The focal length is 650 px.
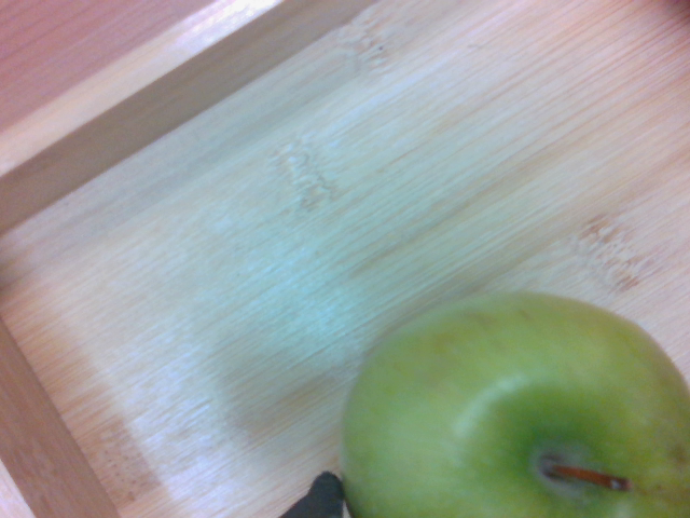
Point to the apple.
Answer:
[518, 410]

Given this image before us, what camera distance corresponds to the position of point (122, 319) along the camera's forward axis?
14.9 centimetres

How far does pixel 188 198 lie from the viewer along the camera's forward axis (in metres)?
0.150

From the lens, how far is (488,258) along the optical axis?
0.488ft

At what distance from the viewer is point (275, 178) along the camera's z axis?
0.150 m

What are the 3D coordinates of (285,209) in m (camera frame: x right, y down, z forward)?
(-0.014, -0.010, 0.150)

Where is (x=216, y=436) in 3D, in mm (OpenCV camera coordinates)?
(-29, 41, 148)

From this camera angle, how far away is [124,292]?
0.491ft

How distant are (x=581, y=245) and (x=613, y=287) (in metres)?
0.012

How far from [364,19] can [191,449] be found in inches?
4.13

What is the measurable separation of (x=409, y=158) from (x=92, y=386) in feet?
0.291

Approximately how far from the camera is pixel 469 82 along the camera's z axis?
0.149 metres

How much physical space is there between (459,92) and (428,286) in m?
0.045

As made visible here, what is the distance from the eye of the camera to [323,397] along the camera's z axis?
14.9 centimetres

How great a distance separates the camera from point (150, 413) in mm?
149
